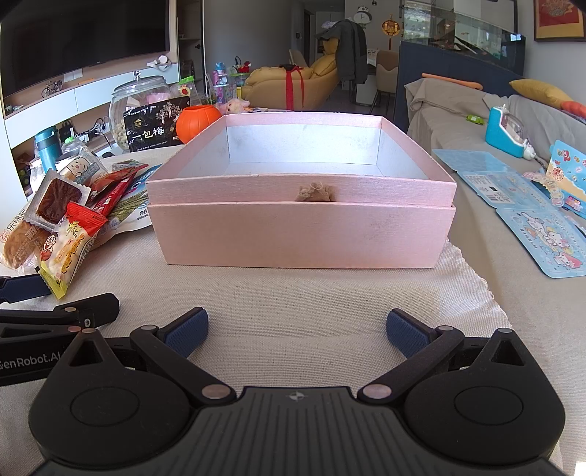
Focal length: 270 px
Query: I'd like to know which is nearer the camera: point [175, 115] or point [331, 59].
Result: It's point [175, 115].
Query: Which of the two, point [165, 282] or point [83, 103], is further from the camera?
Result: That would be point [83, 103].
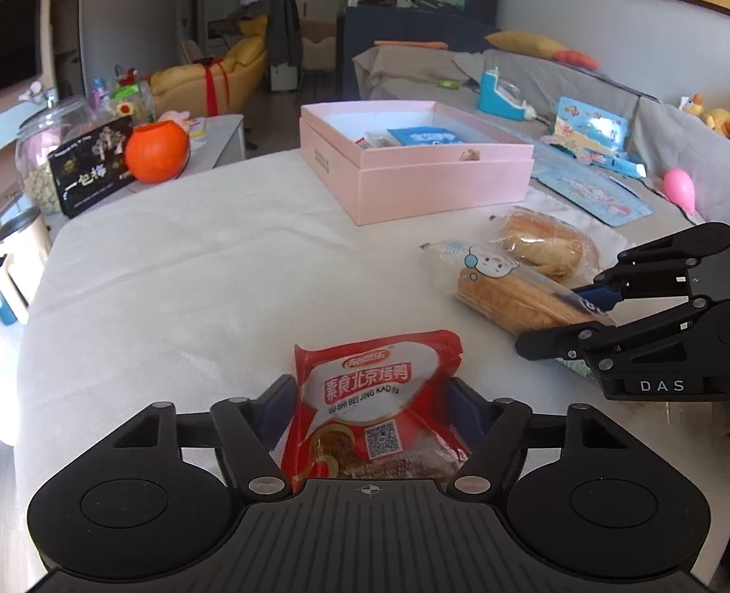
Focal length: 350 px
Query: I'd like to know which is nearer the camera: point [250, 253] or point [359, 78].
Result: It's point [250, 253].
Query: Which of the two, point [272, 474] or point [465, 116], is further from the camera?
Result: That would be point [465, 116].
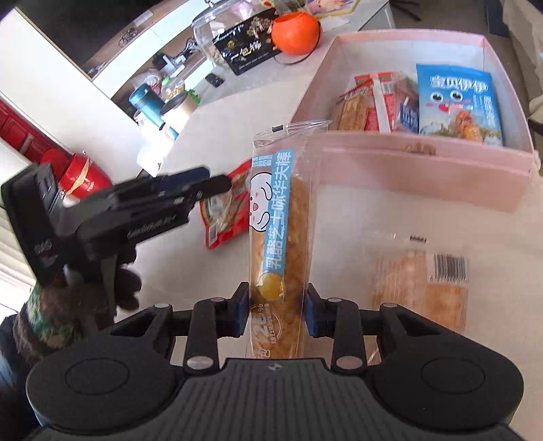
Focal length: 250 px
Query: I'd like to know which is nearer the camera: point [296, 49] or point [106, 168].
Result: It's point [296, 49].
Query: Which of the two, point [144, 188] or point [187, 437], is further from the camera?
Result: That would be point [144, 188].
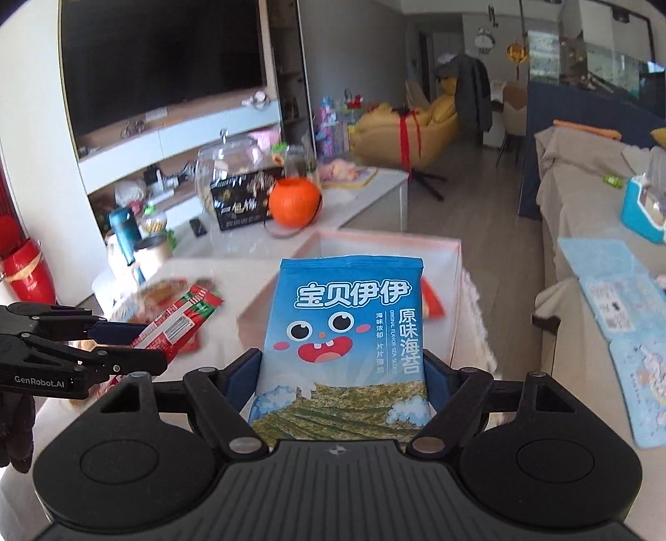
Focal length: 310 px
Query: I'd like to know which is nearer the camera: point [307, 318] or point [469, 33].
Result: It's point [307, 318].
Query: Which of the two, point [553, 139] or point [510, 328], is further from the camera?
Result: That would be point [553, 139].
